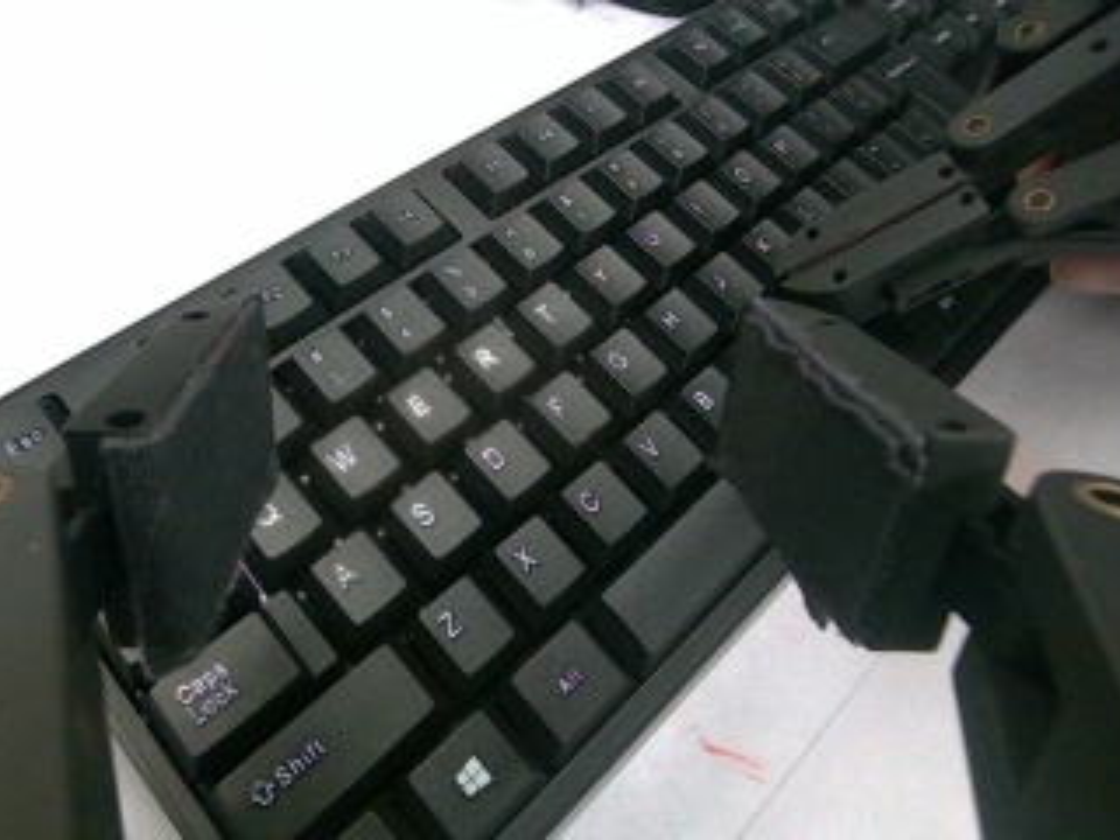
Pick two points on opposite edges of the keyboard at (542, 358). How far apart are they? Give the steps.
True span ≈ 13.2 cm
Endpoints: (430, 157), (708, 656)
Apparent span = √((708 − 430)² + (656 − 157)²) = 571 px
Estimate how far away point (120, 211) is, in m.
0.195
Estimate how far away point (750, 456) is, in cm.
10.3
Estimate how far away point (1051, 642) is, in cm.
6.1
